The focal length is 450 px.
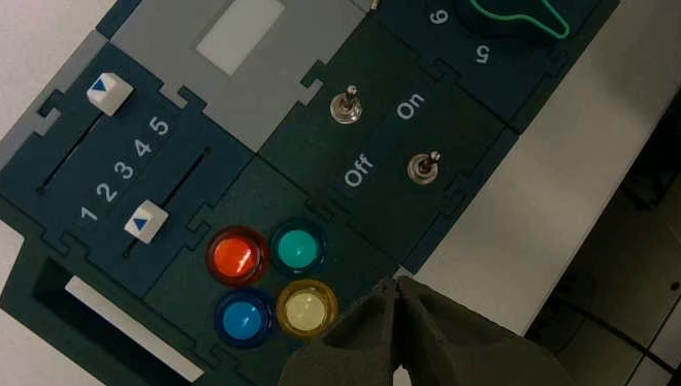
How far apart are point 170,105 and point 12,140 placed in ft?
0.280

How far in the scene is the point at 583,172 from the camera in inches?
13.17

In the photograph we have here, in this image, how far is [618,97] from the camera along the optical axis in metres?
0.338

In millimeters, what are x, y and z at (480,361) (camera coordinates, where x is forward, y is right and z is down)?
(79, 26, 31)

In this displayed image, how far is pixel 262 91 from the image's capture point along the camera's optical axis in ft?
0.830

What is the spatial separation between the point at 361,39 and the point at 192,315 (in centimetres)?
17.8

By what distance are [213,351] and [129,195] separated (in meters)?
0.096

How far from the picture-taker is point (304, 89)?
0.829ft

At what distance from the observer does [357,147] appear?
251mm

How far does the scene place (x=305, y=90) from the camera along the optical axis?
0.253 m

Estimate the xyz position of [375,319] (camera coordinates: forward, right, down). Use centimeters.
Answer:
(10.1, 0.8, 2.9)

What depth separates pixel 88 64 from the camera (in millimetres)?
254

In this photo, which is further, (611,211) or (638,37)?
(611,211)

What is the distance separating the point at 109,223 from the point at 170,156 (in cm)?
4.9

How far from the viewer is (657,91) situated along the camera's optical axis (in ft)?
1.113

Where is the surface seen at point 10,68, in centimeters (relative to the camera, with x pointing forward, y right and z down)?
(33.7, -23.5, -8.9)

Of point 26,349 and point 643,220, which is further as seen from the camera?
point 643,220

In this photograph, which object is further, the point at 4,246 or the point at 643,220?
the point at 643,220

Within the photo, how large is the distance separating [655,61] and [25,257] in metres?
0.449

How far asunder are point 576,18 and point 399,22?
10.3 cm

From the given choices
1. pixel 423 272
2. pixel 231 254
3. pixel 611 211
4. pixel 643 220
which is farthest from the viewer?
pixel 611 211

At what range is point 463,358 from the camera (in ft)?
0.263

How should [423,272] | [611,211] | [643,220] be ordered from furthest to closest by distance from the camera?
[611,211] > [643,220] > [423,272]
